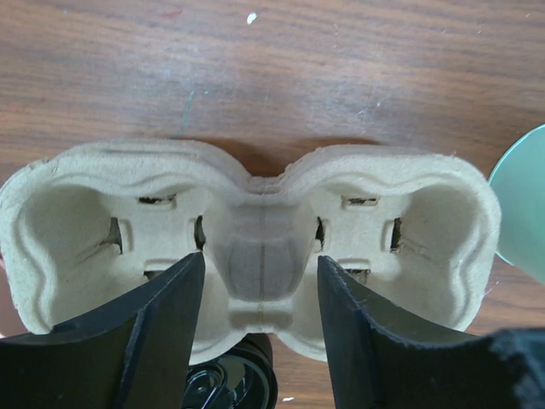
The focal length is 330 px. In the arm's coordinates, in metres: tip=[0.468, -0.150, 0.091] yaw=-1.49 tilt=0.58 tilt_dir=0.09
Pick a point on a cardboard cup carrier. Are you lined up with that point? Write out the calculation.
Cardboard cup carrier: pixel (256, 214)
Where the gripper would land: (259, 262)
Offset right in the image: about -0.001 m
Offset up in the image: about 0.022 m
Image right, in the arm's axes = (cos(yaw), sin(yaw)) = (cos(-1.49), sin(-1.49)) = (0.081, -0.997)
Image up, in the arm's axes = (-sin(yaw), cos(yaw)) = (0.997, 0.081)
Move = offset right * image right + offset up * image up = -0.001 * (0.081, -0.997) + 0.022 * (0.997, 0.081) = (0.022, 0.003) m
Target = tip + move = (0.468, -0.150) + (0.022, 0.003) = (0.490, -0.147) m
Length of the move = sqrt(0.022^2 + 0.003^2) = 0.022 m
Lined up (within 0.02 m)? 0.022 >= 0.02, so no
